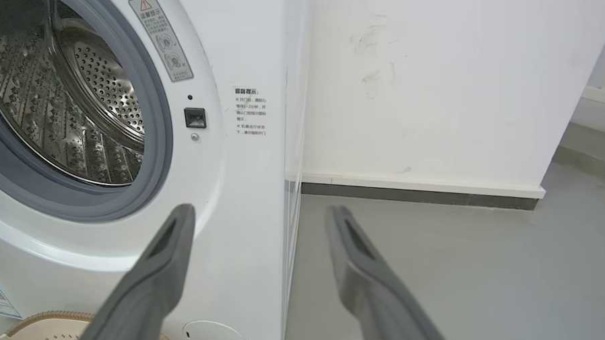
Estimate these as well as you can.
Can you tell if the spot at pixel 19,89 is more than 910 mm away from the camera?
no
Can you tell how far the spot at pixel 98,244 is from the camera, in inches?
18 in
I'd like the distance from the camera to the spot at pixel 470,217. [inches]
40 in
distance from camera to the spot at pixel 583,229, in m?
0.98 m
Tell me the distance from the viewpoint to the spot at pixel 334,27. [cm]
84 cm
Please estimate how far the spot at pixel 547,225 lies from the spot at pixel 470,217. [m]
0.20 m
